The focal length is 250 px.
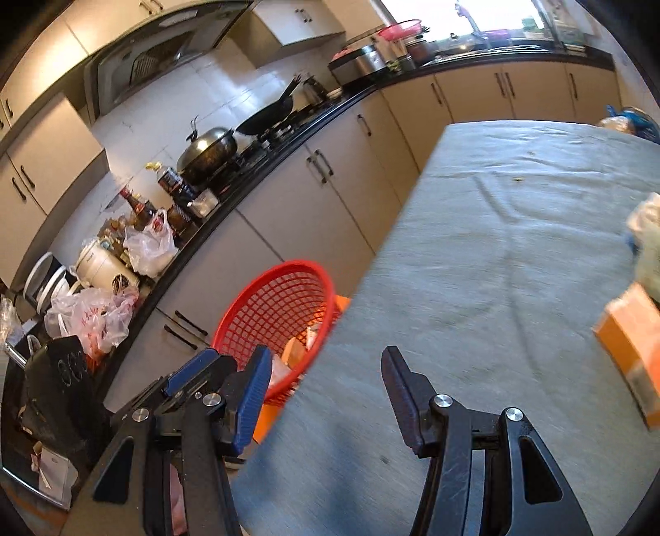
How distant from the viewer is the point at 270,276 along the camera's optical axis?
0.38 m

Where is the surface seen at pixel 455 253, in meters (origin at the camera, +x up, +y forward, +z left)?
(0.030, 0.221, -0.127)

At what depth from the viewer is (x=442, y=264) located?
8.77 inches

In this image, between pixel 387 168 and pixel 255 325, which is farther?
pixel 387 168

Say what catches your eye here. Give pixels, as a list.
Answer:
- orange box (633, 355)

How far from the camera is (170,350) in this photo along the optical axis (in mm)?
646

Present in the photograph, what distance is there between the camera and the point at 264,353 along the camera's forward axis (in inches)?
4.32

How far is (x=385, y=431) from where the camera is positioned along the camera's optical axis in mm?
155

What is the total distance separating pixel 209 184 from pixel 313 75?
1291 mm

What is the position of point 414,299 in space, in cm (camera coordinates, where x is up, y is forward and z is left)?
(-1.3, 21.6, -8.0)

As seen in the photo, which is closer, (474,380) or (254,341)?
(474,380)

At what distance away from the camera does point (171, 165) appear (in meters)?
0.98

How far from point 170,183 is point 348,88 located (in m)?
1.21

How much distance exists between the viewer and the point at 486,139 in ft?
1.03

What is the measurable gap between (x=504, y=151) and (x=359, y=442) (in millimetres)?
418

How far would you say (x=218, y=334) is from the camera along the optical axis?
1.159ft

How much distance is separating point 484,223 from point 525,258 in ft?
0.21
